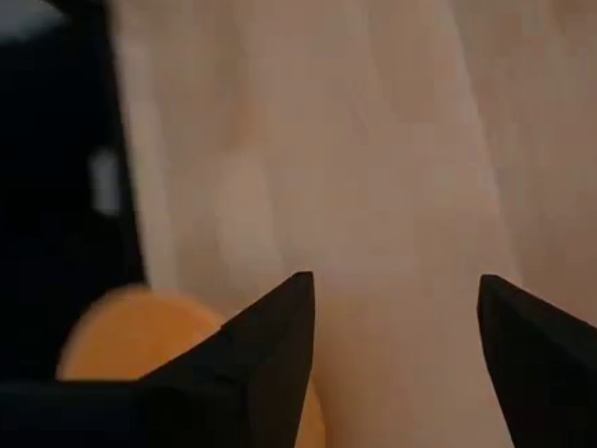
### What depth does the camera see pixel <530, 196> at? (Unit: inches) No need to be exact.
7 inches

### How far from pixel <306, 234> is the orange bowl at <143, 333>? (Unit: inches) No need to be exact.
4 inches

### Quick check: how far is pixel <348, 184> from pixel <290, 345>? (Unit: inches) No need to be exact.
6 inches

